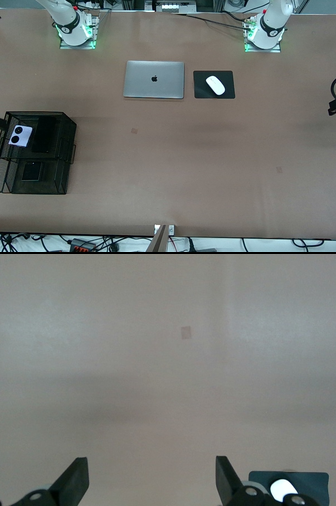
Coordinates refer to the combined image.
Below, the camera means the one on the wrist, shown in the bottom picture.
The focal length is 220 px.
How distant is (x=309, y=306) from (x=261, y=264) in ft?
0.492

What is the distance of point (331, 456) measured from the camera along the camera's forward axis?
552mm

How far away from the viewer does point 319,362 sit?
520 mm

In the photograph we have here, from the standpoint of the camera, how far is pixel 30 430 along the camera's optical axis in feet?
1.857

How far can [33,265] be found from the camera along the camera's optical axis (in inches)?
19.84

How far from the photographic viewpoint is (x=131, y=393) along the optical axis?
0.544 meters

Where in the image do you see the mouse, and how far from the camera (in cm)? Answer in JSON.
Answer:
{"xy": [282, 487], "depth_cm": 55.2}

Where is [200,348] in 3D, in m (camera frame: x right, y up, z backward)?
(0.079, 0.077, -0.523)

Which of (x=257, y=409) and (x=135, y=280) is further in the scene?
(x=257, y=409)

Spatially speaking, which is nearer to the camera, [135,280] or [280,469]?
[135,280]

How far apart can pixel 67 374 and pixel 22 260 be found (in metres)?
0.285

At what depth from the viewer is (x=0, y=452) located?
577 mm

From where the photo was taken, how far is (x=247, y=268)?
19.38 inches

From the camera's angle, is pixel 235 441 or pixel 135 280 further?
pixel 235 441

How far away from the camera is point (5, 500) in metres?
0.596

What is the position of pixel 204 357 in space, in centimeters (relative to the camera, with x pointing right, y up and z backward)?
(8.8, 5.5, -52.6)

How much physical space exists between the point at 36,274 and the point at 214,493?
0.713m

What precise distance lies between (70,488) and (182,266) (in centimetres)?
50.4
